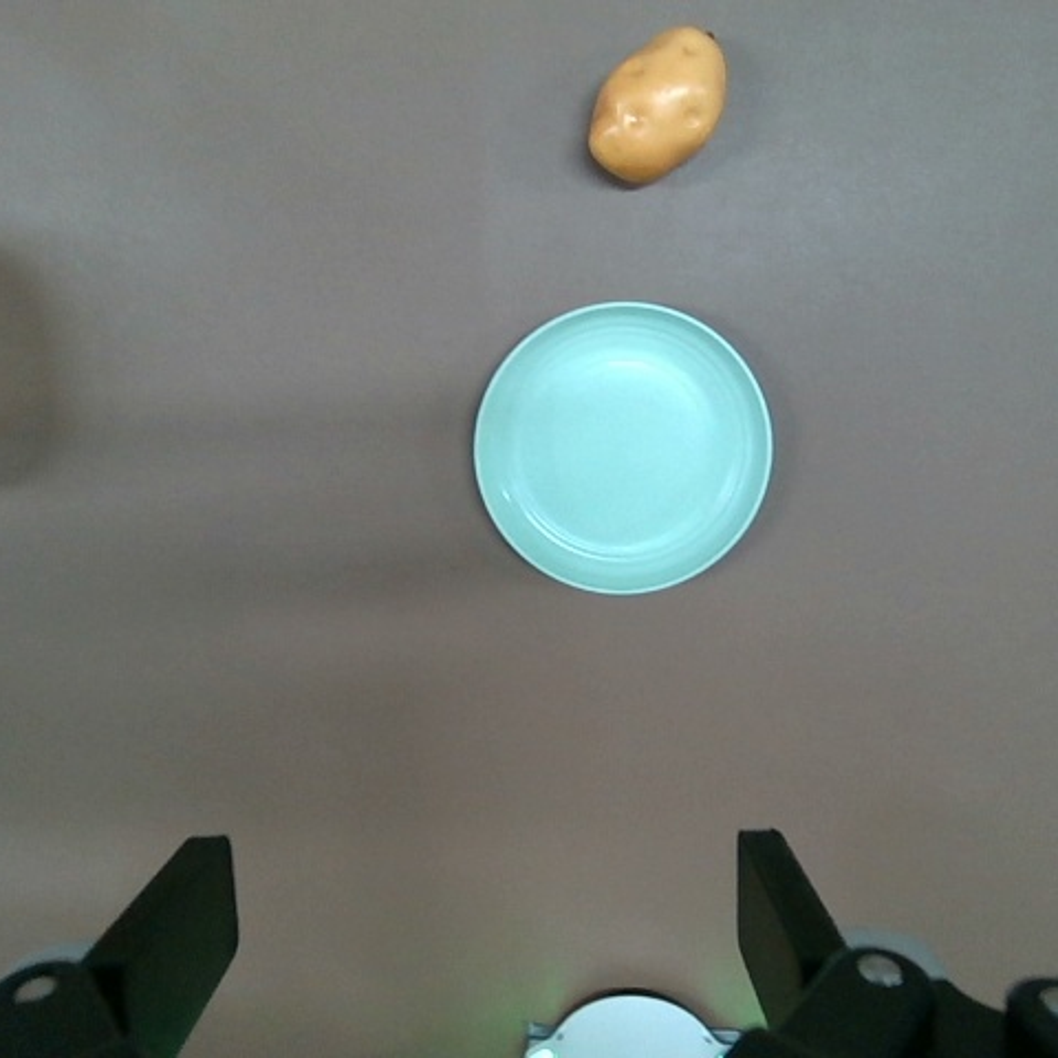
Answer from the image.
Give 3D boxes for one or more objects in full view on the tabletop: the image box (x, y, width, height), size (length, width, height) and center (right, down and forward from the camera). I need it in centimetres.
turquoise plate: [474, 302, 300, 291], [19.3, 19.1, 1.7], [6.3, -5.2, 57.9] cm

